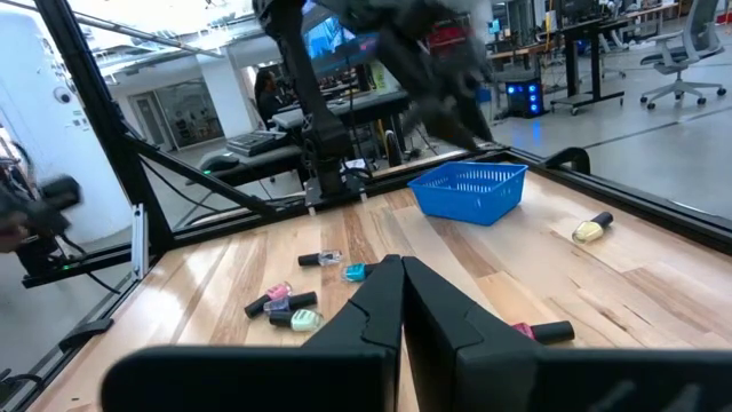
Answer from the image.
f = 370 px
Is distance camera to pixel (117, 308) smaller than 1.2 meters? Yes
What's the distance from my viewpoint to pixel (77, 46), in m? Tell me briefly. Pixel (77, 46) sits about 0.61 meters away.
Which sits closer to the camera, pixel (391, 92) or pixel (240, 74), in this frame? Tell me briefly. Pixel (391, 92) is closer to the camera.
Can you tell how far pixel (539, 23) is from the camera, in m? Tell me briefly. Estimated at 4.04 meters.
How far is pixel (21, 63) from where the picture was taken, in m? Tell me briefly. Pixel (21, 63) sits about 3.20 meters away.
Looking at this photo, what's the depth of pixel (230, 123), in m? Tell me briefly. It's about 4.73 meters away.
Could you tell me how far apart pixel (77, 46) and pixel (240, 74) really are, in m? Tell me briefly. approx 4.42 meters
